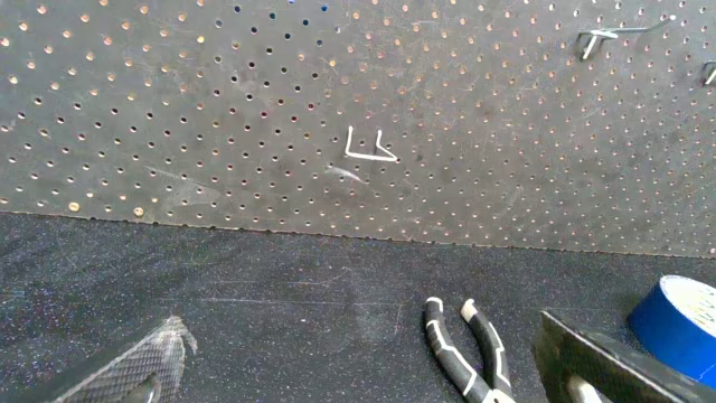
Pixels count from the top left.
hand lateral shift for the pegboard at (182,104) - left 6.0in
sideways offset of the pliers from fingertips - right 3.0in
forward gap from fingertips along the tool axis to the pegboard - 8.6in
the pliers forward separation from the gripper tips along the tool axis - 4.1in
